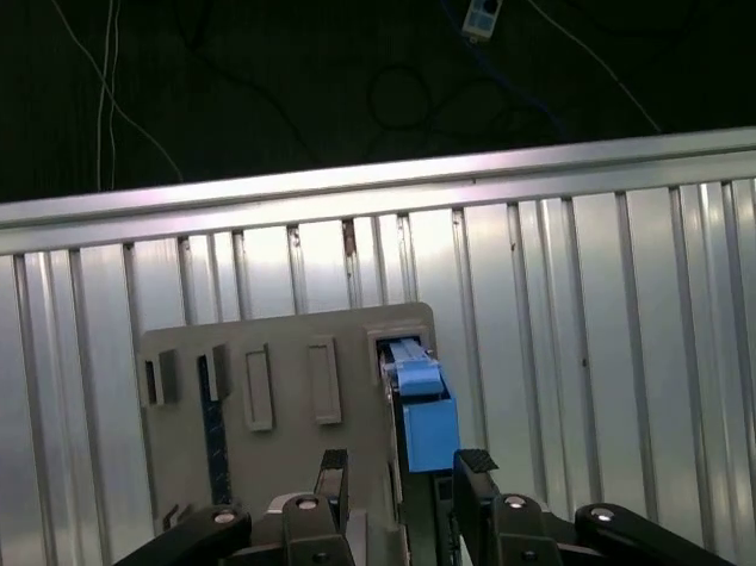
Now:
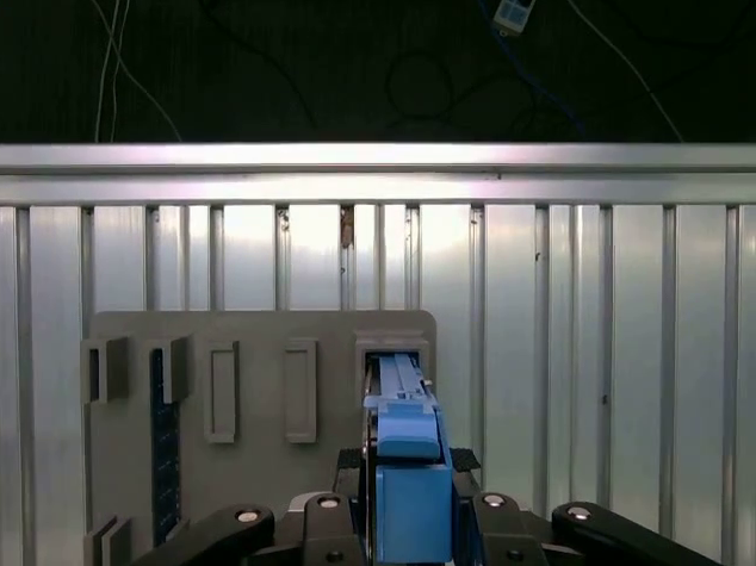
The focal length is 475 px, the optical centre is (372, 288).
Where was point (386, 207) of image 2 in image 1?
[381, 218]
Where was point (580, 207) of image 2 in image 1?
[544, 201]
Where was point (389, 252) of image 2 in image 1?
[386, 256]
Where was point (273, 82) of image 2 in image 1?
[261, 108]
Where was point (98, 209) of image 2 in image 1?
[137, 244]
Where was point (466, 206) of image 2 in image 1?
[448, 210]
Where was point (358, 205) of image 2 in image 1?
[356, 219]
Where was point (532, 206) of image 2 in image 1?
[504, 204]
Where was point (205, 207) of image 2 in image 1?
[227, 233]
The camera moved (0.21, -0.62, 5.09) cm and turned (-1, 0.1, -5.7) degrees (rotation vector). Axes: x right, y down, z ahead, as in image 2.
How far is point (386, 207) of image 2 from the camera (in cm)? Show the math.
Same point in image 1: (381, 218)
Lens distortion: small
With the camera's turn undone = (381, 218) rotated by (1, -0.1, 5.7) degrees = (388, 211)
Shift in y = 211 − 207 = 4 px, too small to triangulate
Depth by eye ≈ 29.0 cm
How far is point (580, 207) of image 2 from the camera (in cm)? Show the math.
Same point in image 1: (544, 201)
Lens distortion: small
With the camera's turn undone = (544, 201) rotated by (1, -0.1, 5.7) degrees = (552, 210)
Shift in x = 552 − 580 = -28 px
Pixels from centre = 552 − 372 = 180 px
Depth = (focal length × move right − pixels from centre × move ahead) ÷ shift = (475 × 0.21 − 180 × 5.09) ÷ (-28) = (99.75 − 916.2) ÷ (-28) = -816.45 ÷ (-28) = 29.2 cm
